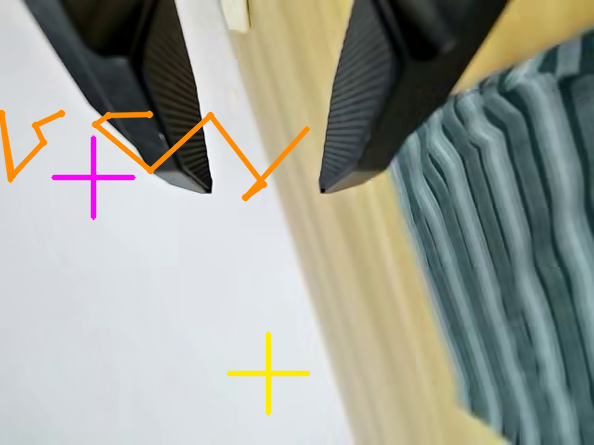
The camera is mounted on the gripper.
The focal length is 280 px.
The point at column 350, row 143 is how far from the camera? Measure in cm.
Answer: 7.1
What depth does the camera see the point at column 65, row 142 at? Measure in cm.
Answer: 53.6
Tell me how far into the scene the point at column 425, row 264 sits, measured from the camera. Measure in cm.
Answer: 26.3
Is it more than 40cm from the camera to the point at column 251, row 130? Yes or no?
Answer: Yes.
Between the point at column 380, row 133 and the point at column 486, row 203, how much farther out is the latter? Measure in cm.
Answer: 12.8
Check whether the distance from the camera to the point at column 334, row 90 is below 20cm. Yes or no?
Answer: Yes.
